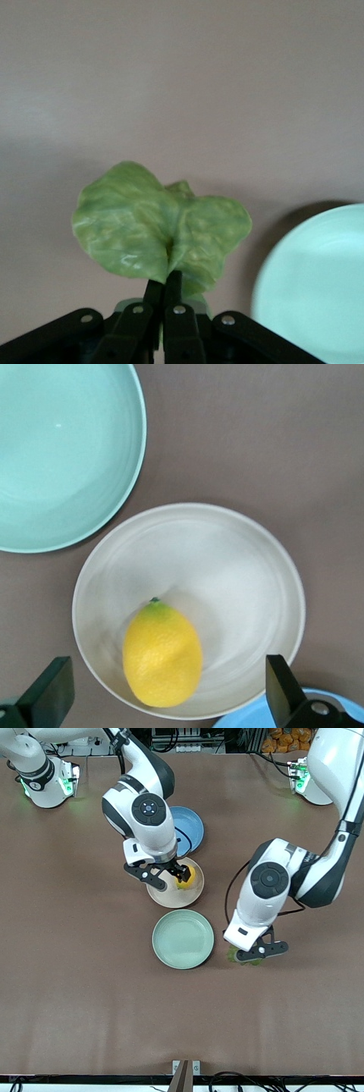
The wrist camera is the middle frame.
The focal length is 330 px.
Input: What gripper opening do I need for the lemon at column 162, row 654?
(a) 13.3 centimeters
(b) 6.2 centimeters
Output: b
